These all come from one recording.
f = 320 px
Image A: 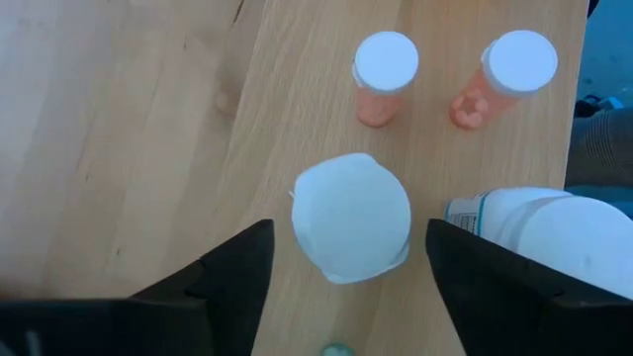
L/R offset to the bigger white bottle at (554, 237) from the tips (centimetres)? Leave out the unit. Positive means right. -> 6.0
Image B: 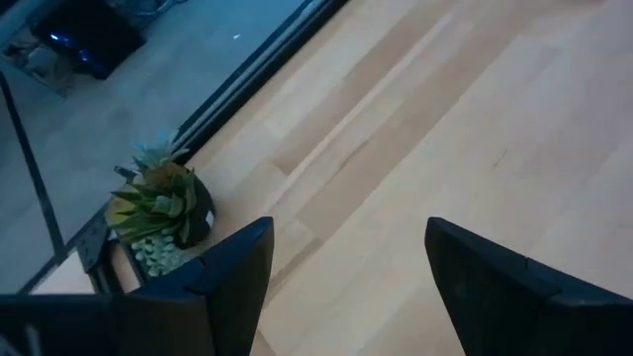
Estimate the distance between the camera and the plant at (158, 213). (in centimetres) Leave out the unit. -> 30.9
